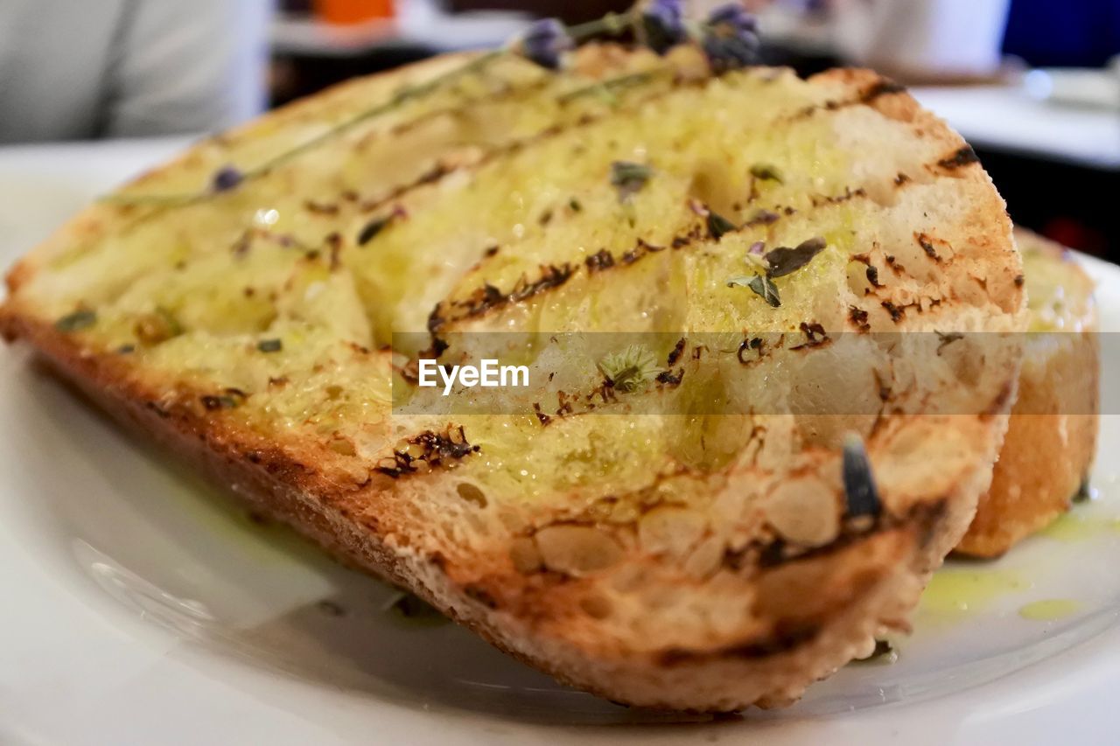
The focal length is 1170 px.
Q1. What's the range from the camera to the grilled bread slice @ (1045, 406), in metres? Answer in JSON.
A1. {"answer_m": 0.207}

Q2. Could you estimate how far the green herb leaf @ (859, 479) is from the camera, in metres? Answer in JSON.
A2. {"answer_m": 0.144}

